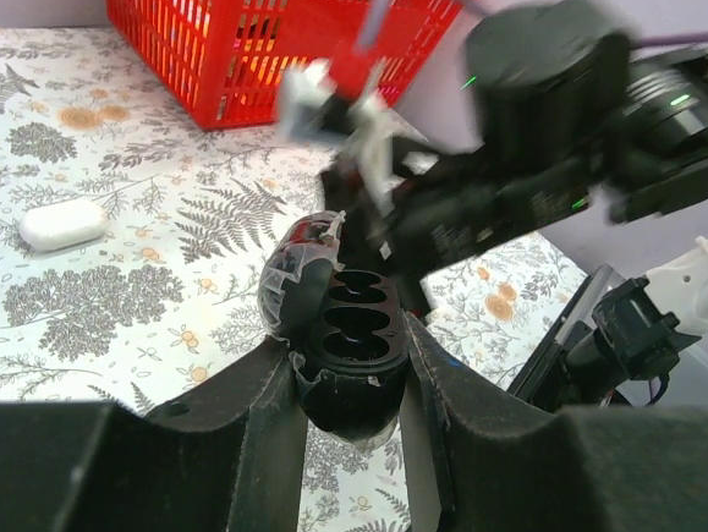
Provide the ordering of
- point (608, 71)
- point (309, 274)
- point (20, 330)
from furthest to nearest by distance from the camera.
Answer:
point (20, 330)
point (608, 71)
point (309, 274)

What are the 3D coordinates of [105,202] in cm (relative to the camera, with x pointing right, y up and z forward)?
(-23.8, 6.1, 45.9)

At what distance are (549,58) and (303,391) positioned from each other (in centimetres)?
17.7

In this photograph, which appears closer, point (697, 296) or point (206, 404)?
point (206, 404)

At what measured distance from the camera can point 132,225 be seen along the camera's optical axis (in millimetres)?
454

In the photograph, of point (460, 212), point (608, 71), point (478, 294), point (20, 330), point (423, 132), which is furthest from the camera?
point (423, 132)

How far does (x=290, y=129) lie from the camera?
0.218m

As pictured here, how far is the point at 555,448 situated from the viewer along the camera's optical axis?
1.30 inches

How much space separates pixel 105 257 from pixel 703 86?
0.444 metres

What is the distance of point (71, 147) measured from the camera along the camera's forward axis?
488 mm

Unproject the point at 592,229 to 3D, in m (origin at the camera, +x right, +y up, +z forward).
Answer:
(0.387, 0.060, 0.770)

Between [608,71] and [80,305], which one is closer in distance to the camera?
[608,71]

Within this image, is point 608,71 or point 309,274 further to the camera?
point 608,71

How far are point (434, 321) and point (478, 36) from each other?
1.191ft

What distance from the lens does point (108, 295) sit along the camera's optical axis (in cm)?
39.7

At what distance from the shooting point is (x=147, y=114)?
571 millimetres

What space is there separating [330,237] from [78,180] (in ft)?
1.434

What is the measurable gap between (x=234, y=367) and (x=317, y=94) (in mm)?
148

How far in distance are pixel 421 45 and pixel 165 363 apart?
591 mm

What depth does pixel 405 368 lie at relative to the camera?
104 millimetres

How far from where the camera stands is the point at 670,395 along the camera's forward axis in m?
0.623

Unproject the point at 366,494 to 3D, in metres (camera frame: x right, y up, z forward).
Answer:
(0.010, -0.178, 0.372)

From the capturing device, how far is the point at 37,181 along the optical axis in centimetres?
44.3
